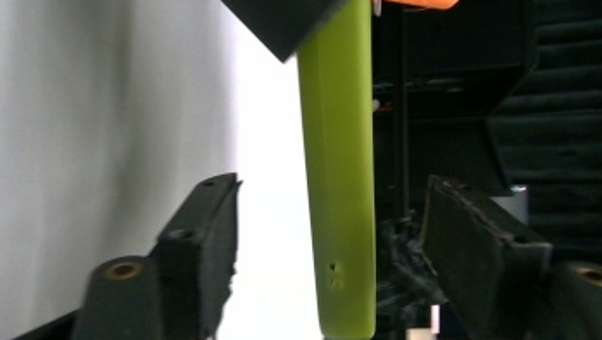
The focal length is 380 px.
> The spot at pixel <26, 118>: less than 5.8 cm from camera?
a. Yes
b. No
b
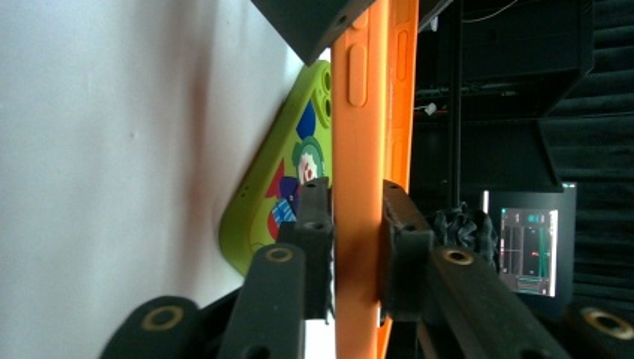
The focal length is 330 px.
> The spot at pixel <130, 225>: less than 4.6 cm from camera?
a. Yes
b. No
b
